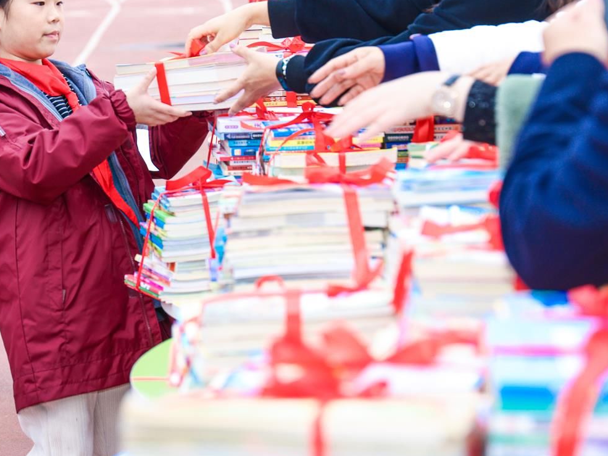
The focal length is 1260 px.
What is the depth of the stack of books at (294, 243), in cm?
227.1
